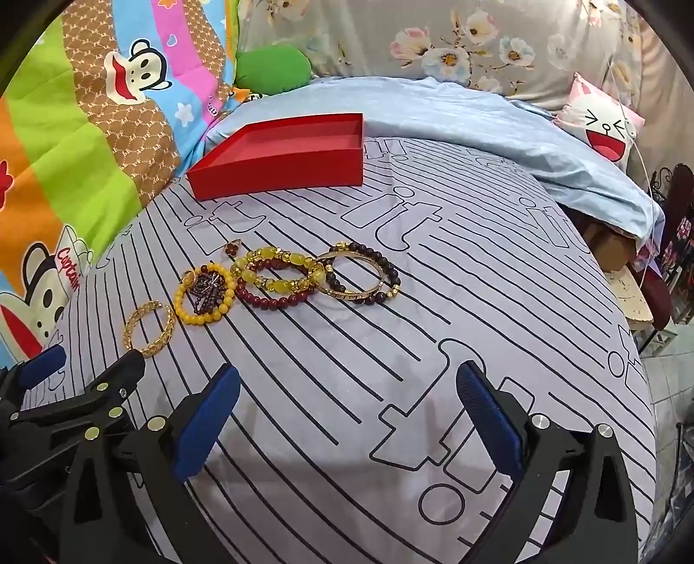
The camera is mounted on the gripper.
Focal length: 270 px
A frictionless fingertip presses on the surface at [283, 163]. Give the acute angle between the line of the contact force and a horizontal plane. 1 deg.
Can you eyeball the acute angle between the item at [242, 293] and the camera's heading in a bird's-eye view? 77 deg.
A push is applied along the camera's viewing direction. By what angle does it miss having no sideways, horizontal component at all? 43 deg.
